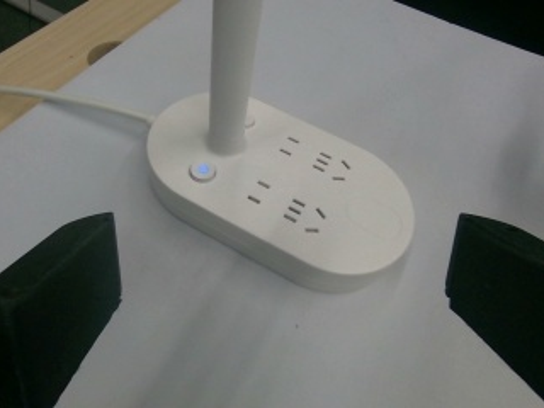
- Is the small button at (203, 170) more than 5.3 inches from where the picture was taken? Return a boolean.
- true
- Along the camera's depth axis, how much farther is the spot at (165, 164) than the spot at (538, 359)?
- 5.9 inches
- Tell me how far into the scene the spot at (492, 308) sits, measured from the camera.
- 3.3 inches
